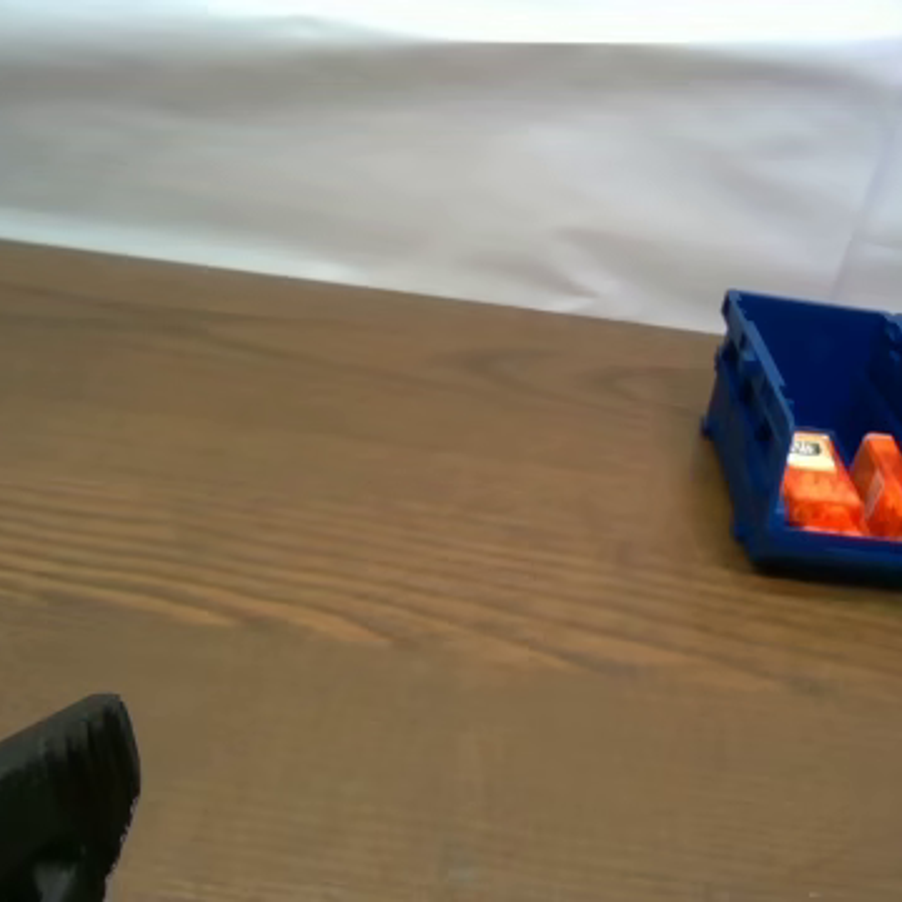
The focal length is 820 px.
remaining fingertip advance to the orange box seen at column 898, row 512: 25.8cm
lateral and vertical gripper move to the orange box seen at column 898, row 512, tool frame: right by 16.0cm; down by 11.5cm
